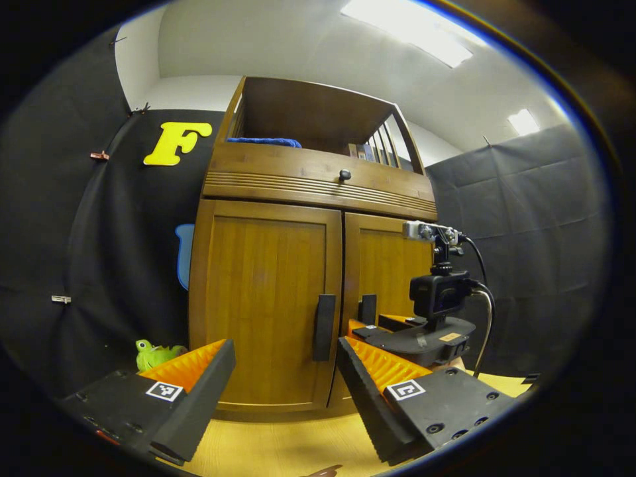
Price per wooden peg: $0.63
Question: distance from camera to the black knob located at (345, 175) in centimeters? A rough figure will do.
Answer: 43 cm.

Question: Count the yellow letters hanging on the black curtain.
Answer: There is one yellow letter on the curtain.

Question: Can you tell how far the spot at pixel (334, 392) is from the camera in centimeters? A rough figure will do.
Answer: 34 cm.

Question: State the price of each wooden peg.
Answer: $0.63 per peg

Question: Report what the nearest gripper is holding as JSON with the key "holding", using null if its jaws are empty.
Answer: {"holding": null}

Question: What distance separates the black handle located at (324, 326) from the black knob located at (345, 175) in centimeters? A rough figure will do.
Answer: 34 cm.

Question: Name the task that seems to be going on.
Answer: Possibly opening the wooden cabinet

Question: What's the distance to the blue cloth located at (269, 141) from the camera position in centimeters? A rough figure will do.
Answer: 47 cm.

